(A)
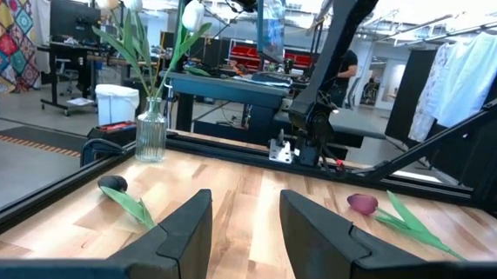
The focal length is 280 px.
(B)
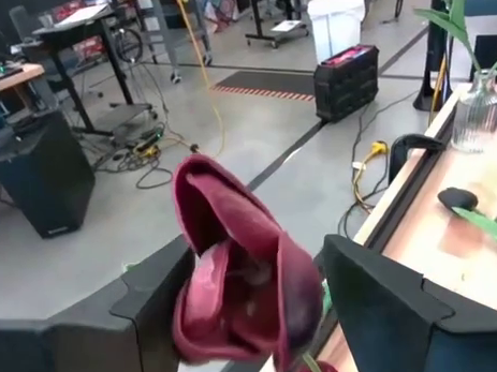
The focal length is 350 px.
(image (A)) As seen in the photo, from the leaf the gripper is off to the left.
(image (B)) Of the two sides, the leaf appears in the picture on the right.
